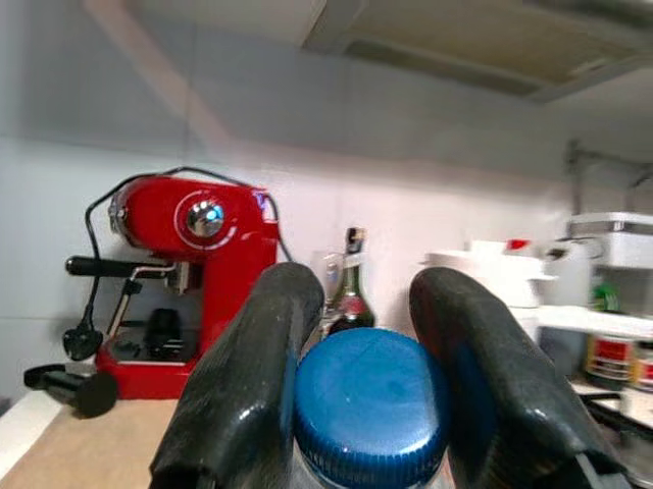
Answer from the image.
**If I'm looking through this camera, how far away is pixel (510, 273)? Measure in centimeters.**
63.3 centimeters

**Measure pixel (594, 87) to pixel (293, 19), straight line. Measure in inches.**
24.2 inches

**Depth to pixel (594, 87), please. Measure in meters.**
0.830 meters

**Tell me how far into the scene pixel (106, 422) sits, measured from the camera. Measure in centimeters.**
44.0 centimeters

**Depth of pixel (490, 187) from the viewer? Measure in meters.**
0.899 meters

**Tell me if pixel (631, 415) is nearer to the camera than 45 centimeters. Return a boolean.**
false

